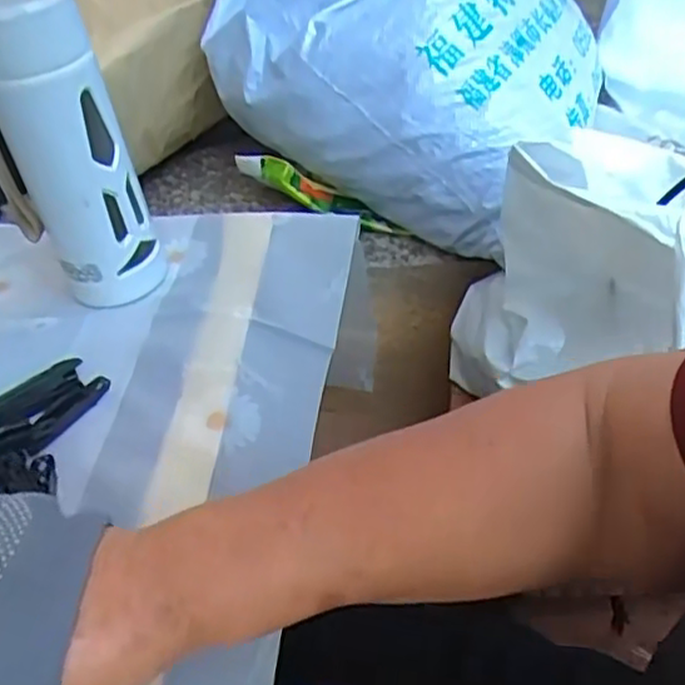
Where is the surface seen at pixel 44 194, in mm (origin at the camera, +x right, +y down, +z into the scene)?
(-195, -97, 493)

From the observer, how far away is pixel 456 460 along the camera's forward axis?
312 mm

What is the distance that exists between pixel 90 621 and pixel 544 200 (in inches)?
13.89

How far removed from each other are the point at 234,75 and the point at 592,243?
16.06 inches

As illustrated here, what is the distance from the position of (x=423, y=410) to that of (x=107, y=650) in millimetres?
569

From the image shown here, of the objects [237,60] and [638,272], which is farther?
[237,60]

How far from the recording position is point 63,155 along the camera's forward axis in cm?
46.9

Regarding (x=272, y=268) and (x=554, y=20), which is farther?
(x=554, y=20)

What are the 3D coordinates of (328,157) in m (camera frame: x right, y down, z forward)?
(-0.013, -0.172, 0.691)

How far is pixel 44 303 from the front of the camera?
1.795 feet

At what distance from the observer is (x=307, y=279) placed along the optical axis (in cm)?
55.5

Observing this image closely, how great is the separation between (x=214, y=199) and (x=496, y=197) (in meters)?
0.345

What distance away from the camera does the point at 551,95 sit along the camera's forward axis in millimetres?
634

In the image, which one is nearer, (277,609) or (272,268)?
(277,609)

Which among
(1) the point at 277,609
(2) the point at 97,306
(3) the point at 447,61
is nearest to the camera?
(1) the point at 277,609

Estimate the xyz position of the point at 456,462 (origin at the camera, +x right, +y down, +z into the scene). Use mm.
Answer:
(48, 50, 312)

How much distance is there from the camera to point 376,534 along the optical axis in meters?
0.308

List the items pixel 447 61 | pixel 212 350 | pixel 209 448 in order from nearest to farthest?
1. pixel 209 448
2. pixel 212 350
3. pixel 447 61

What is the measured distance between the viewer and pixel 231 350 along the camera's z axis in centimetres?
48.8

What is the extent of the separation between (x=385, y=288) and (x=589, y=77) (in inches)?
10.59

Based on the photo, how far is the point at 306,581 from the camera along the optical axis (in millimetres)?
306

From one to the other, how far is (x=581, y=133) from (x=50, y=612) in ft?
1.397

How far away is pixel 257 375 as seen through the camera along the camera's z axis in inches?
18.98
